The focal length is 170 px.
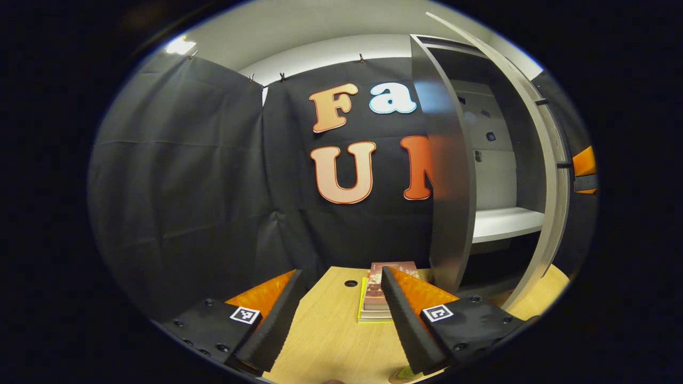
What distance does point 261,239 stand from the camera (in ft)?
2.454

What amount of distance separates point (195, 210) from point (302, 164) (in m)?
0.576

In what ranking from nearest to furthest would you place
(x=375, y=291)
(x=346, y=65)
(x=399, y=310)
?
1. (x=399, y=310)
2. (x=375, y=291)
3. (x=346, y=65)

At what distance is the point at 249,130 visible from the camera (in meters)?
0.737

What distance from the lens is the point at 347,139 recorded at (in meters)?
0.760

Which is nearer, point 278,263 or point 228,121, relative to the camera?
point 228,121

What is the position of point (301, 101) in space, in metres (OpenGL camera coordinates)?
(-0.229, 0.607, -0.833)

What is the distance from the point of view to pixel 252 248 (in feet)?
2.253

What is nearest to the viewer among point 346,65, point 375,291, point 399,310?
point 399,310

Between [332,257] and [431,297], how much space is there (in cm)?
84.9

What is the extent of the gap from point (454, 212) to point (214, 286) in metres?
0.898

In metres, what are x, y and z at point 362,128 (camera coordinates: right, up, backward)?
(0.099, 0.343, -0.735)

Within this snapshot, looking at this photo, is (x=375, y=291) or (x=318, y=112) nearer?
(x=375, y=291)

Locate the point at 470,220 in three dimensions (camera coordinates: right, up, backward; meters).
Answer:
(0.240, -0.056, -0.243)

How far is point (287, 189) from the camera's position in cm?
85.3

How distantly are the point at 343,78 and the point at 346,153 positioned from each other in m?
0.542

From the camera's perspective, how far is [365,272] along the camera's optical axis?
71.2 cm

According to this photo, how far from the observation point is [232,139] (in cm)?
64.0

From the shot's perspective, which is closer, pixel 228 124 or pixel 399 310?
pixel 399 310

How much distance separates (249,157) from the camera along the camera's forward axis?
73.8 centimetres

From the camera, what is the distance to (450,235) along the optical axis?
0.359 metres

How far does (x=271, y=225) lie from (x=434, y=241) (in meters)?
0.752

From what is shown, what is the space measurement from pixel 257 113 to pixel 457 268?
1.128 meters
